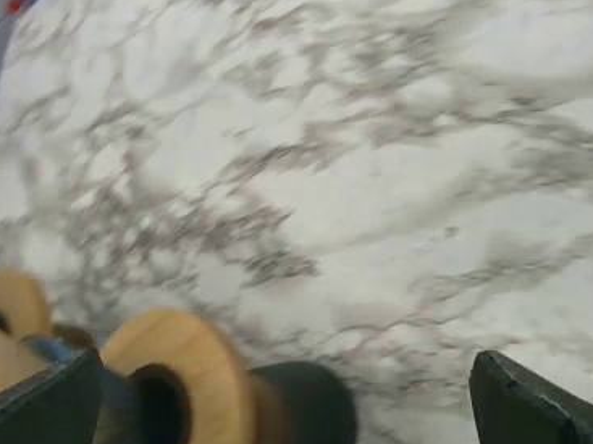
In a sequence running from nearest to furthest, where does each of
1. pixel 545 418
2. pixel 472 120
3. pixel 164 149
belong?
pixel 545 418
pixel 472 120
pixel 164 149

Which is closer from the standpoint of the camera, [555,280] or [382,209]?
[555,280]

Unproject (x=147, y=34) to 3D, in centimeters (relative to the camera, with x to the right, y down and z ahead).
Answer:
(-15.0, -18.8, 66.2)

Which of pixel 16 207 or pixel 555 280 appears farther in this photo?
pixel 16 207

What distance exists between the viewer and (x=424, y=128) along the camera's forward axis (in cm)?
44.3

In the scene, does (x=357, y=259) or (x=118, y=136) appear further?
(x=118, y=136)

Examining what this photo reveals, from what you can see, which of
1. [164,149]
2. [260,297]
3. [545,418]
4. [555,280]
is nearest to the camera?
[545,418]

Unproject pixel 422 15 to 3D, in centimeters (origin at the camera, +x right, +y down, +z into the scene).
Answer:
(9.1, -14.8, 47.0)

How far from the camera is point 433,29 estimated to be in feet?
1.512

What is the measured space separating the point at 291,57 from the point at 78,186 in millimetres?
277

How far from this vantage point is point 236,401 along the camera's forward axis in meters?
0.298

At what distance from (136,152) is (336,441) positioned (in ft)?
1.176

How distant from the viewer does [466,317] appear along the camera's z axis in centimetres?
39.0

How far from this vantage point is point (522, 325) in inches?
14.50

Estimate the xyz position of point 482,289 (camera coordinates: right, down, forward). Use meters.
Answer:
(0.115, 0.042, 0.389)

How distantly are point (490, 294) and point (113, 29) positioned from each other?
1.673 ft

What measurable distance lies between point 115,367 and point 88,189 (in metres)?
0.345

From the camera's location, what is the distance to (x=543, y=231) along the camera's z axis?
376mm

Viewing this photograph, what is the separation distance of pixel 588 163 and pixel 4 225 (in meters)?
0.629

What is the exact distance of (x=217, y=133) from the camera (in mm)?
565

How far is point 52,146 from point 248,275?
0.340 meters

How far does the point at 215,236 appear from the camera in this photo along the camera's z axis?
21.05 inches

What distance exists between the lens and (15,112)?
0.784m
